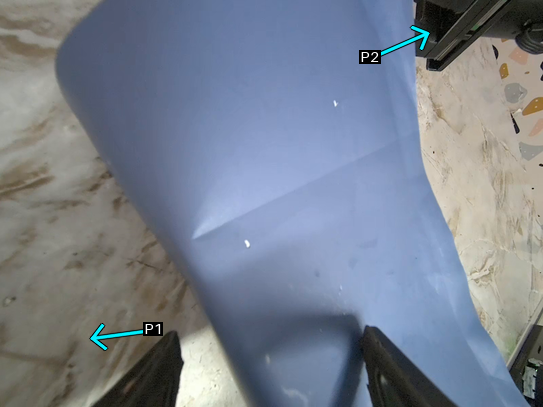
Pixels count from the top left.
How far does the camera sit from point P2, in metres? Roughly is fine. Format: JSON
{"value_m": 0.19}
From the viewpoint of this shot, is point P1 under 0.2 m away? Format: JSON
{"value": true}
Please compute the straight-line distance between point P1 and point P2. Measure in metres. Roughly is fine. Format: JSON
{"value_m": 0.29}
